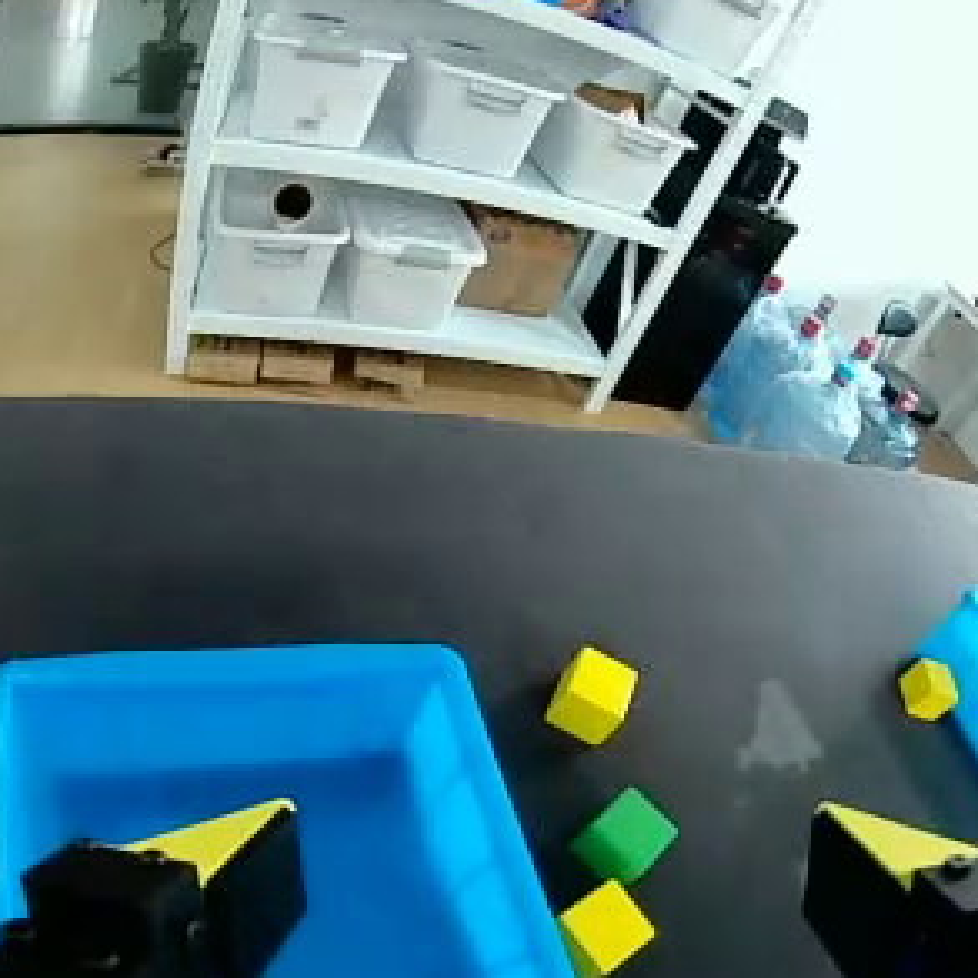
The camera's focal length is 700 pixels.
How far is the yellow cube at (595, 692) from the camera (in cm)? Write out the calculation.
Actual size ~ 4.2 cm
Opposite edges: (573, 736), (612, 659)
Size in the image = sqrt((612 - 573)**2 + (736 - 659)**2) = 86 px
Distance from the camera = focal length * actual size / size in the image = 700 * 4.2 / 86 = 34.2 cm
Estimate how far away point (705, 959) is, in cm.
27.7
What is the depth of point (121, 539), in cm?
30.1
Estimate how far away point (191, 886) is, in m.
0.070
